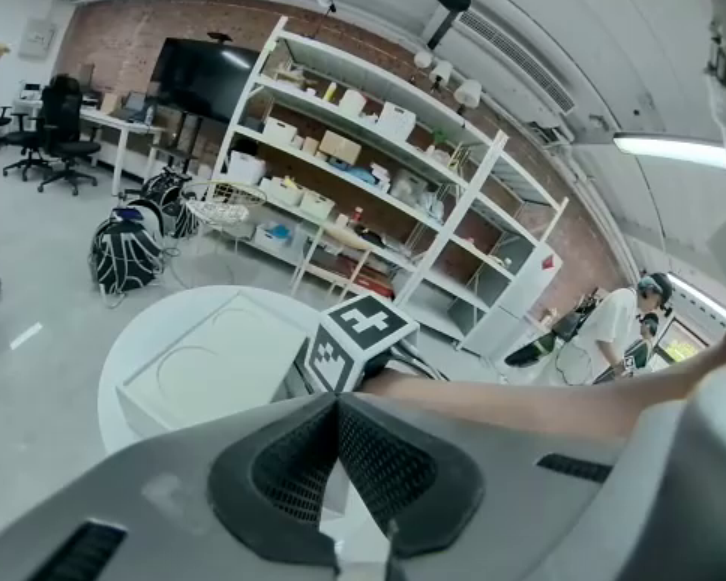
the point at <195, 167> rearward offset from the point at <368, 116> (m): 0.33
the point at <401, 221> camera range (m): 2.32
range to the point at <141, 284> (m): 0.92
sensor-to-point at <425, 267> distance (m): 1.98
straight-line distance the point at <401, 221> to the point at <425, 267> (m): 0.64
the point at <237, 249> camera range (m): 1.81
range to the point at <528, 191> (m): 1.93
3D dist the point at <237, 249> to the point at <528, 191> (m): 2.85
